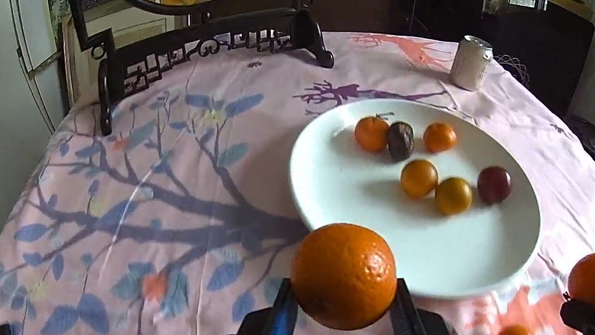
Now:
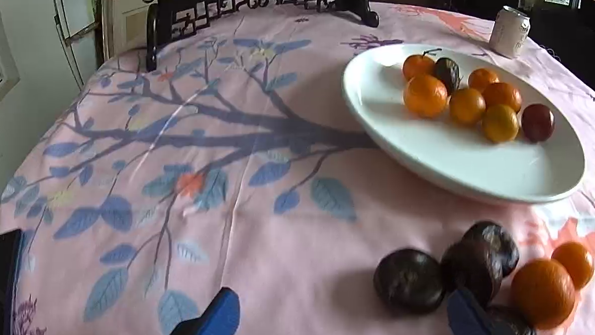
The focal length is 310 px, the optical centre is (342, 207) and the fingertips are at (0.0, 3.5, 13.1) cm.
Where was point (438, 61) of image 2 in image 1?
[392, 125]
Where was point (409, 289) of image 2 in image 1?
out of view
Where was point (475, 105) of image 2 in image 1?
[426, 178]
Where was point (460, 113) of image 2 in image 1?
[411, 187]
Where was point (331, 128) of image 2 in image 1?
[281, 216]
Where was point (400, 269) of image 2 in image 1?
out of view
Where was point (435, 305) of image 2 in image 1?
out of view
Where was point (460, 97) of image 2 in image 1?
[412, 171]
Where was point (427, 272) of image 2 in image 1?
out of view
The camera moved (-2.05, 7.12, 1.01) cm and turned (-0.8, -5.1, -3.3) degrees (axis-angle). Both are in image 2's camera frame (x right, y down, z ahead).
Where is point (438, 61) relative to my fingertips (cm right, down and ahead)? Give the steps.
In image 1: (392, 125)
Lens distortion: too large to triangulate
Depth ≈ 28.7 cm
Right of the camera ≈ 10.1 cm
Down from the camera ≈ -15.3 cm
From the fingertips = (right, down, depth) − fingertips = (10.1, -15.3, 28.7) − (0.0, 3.5, 13.1) = (10.1, -18.8, 15.6) cm
Is that point where the fingertips would close? no
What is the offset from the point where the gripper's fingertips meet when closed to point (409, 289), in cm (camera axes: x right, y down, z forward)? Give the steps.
In image 1: out of view, so can't triangulate
Depth ≈ 15.8 cm
Right of the camera ≈ 3.6 cm
Down from the camera ≈ 4.4 cm
From the fingertips = (right, down, depth) − fingertips = (3.6, 4.4, 15.8) − (0.0, 3.5, 13.1) = (3.6, 0.9, 2.7) cm
Is that point where the fingertips would close? no
